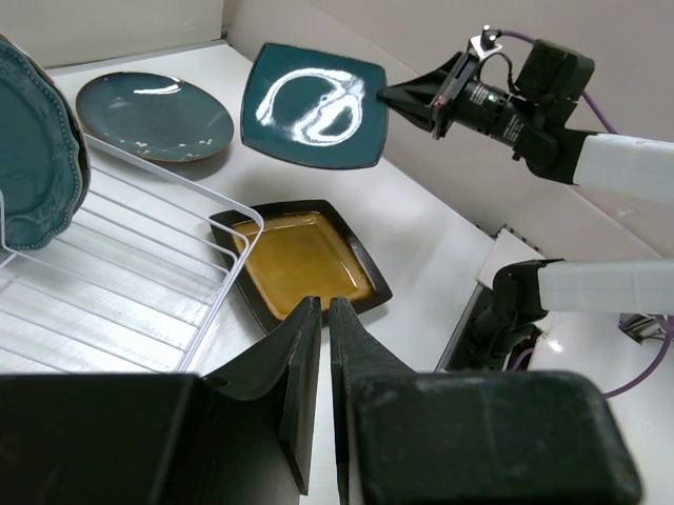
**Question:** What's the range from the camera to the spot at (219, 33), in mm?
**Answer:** 898 mm from the camera.

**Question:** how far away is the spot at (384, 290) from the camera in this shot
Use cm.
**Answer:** 55.9 cm.

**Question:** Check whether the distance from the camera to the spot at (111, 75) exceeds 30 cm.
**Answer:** Yes

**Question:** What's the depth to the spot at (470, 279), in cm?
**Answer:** Looks like 69.0 cm.

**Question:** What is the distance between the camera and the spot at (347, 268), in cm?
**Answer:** I'd estimate 57.3 cm.

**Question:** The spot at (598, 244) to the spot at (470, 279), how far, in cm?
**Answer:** roughly 27.3 cm

